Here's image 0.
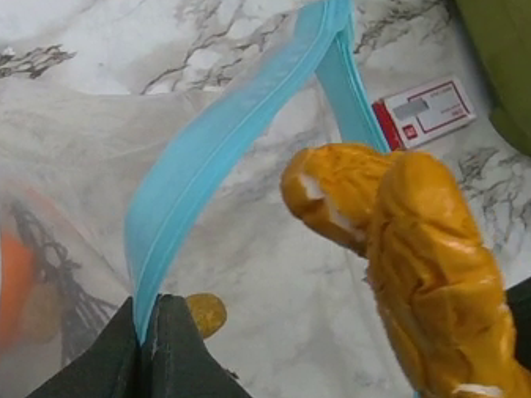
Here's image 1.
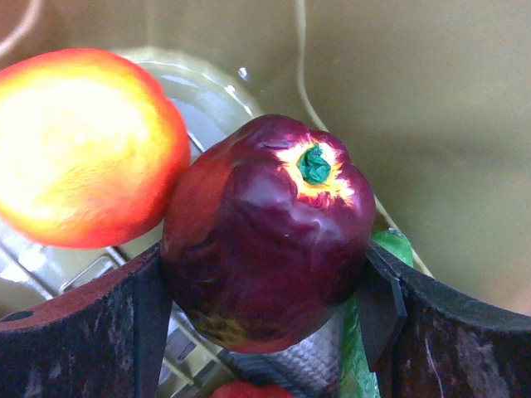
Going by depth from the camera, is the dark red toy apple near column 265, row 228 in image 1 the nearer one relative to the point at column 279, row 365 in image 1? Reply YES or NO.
YES

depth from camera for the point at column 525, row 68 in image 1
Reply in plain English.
Looks like 0.081 metres.

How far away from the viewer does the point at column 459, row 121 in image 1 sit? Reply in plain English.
Looks like 0.105 metres.

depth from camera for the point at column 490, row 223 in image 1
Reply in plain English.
Its depth is about 0.124 metres.

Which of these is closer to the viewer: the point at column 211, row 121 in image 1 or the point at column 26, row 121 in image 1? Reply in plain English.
Should be the point at column 26, row 121 in image 1.

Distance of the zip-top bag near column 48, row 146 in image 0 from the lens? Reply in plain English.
It's about 0.368 metres away.

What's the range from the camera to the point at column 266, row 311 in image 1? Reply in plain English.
Estimated at 0.099 metres.

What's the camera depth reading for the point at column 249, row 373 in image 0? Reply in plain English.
Depth: 0.390 metres.

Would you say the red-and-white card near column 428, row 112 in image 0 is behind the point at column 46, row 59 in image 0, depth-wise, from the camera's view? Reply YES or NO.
YES

